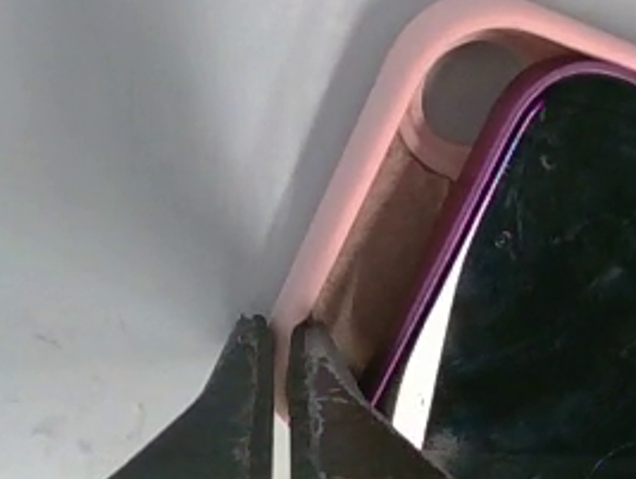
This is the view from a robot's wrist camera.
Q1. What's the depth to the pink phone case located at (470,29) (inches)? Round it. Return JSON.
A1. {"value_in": 5}

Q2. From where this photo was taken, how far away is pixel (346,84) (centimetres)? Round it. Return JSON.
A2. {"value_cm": 14}

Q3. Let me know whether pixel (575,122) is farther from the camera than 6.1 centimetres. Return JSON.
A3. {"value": true}

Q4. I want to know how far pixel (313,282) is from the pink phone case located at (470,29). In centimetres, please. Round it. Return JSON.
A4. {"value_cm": 4}

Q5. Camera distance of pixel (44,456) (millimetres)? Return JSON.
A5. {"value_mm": 156}

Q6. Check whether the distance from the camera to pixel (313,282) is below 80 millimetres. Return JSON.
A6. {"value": false}

